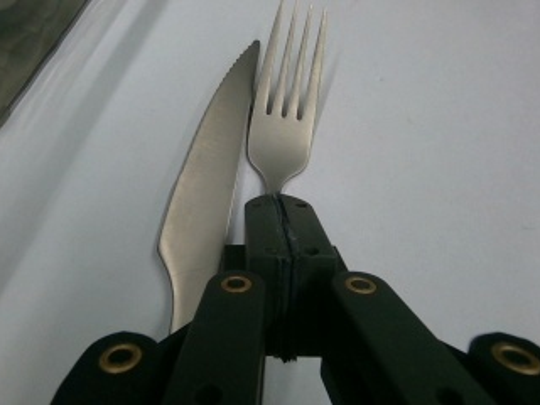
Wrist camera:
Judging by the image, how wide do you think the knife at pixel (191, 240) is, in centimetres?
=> 2.0 cm.
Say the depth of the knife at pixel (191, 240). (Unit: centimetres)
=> 11.7 cm.
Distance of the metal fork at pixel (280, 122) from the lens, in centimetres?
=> 13.8 cm.
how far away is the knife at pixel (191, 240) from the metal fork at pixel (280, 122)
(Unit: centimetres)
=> 5.6 cm.
